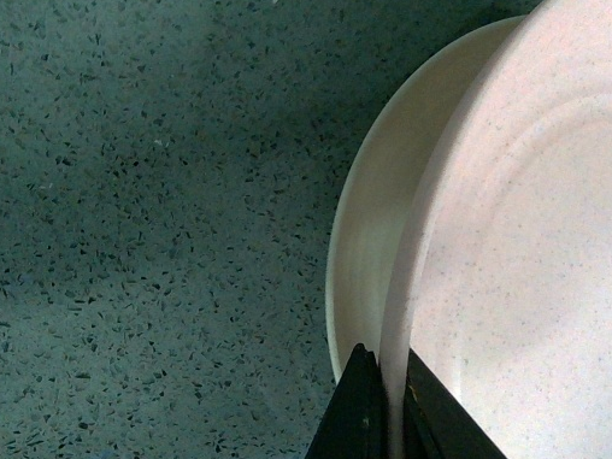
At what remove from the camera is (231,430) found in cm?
16.8

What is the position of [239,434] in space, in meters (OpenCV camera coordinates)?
(-0.024, 0.073, 0.169)

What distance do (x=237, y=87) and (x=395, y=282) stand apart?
0.114 metres

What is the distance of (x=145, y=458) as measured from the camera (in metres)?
0.159

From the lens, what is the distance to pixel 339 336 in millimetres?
136

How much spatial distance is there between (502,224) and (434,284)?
28mm

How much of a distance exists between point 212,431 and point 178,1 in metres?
0.150

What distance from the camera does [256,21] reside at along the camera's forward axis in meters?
0.179

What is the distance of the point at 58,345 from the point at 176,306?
0.038m

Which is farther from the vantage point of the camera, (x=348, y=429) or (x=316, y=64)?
(x=316, y=64)

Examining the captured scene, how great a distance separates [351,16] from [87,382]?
6.39 inches

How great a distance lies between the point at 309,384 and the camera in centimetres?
17.7

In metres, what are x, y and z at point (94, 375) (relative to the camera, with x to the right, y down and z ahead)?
(-0.069, 0.048, 0.157)

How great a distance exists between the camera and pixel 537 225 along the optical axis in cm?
12.9

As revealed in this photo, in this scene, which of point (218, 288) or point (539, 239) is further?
point (218, 288)

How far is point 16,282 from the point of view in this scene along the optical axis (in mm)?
152

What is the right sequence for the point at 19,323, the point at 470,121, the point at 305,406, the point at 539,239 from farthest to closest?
1. the point at 305,406
2. the point at 19,323
3. the point at 539,239
4. the point at 470,121

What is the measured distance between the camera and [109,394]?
158mm

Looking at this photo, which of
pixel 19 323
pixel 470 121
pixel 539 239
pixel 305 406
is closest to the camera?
pixel 470 121

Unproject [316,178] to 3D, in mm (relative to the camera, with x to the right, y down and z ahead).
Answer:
(4, -19, 181)

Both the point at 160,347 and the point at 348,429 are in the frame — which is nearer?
the point at 348,429

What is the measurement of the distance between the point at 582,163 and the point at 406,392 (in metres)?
0.097

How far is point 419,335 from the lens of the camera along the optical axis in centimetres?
11.6
